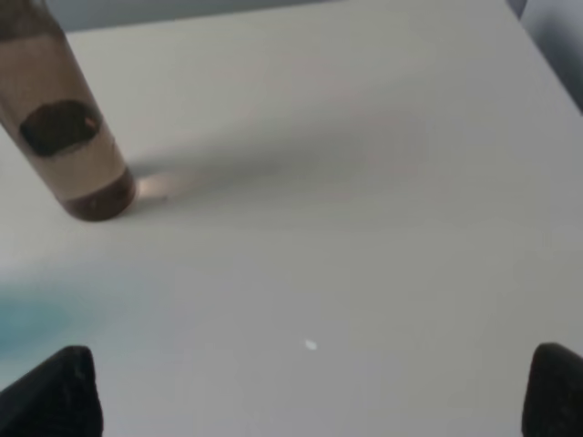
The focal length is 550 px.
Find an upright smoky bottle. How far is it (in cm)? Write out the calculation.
Location: (68, 137)
Endpoints: (7, 132), (90, 92)
Span in pixels = √((90 − 7)² + (132 − 92)²) = 92 px
Actual span ≈ 5.5 cm
Distance from the camera = focal length × actual span ÷ span in pixels = 550 × 5.5 ÷ 92 = 32.9 cm
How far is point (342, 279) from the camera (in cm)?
39.0
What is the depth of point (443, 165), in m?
0.45
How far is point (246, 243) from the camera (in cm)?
41.1
